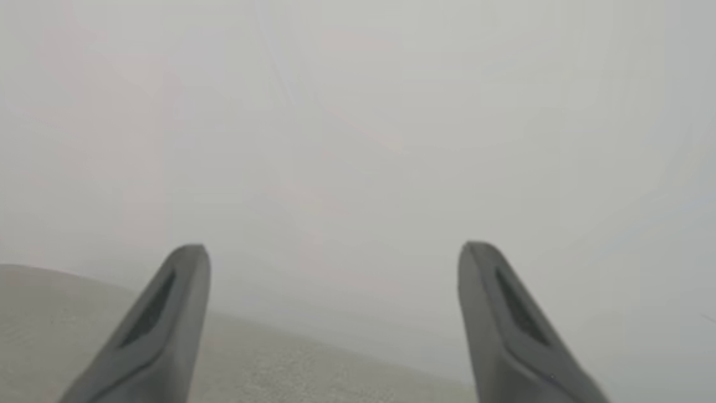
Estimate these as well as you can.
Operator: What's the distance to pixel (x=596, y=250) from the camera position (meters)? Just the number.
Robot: 0.535
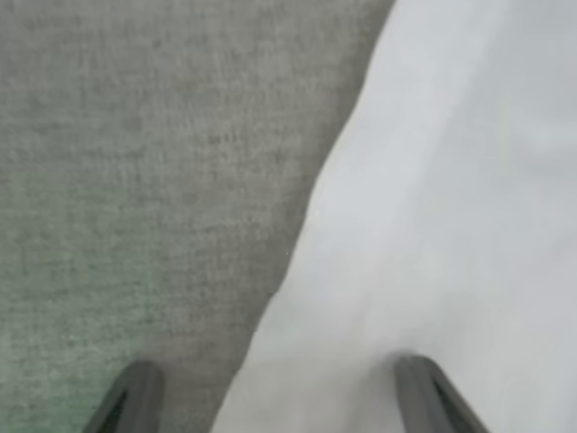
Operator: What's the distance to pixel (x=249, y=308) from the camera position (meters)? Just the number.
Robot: 0.102
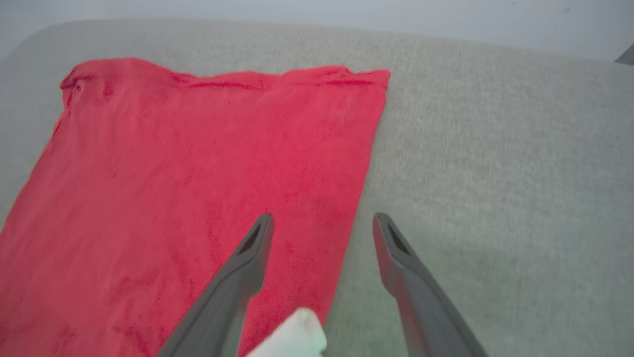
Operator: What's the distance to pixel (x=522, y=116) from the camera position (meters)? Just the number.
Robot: 0.196
